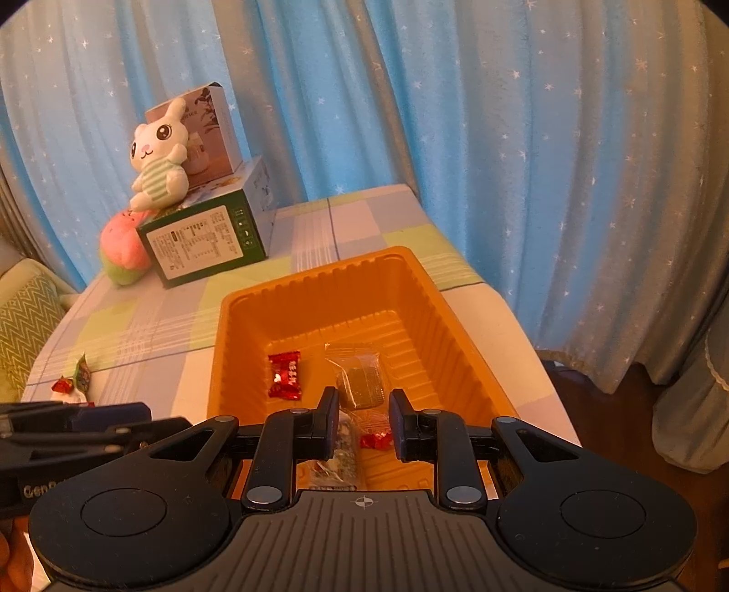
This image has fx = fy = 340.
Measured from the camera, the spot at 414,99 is 61.2 cm away.
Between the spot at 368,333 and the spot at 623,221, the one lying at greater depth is the spot at 623,221.
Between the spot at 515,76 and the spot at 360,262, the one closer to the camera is the spot at 360,262.
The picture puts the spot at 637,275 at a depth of 73.5 cm.
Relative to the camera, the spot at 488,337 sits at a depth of 33.8 cm.
